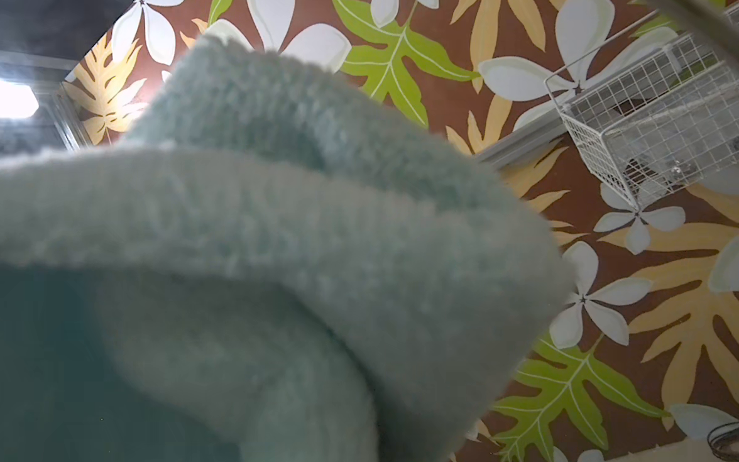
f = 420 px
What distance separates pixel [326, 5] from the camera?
Around 62.6cm.

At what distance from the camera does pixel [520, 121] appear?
Around 60.5cm.

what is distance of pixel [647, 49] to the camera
Around 55.5cm.

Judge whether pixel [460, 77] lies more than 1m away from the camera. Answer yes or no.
No.

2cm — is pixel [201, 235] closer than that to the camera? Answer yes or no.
No.

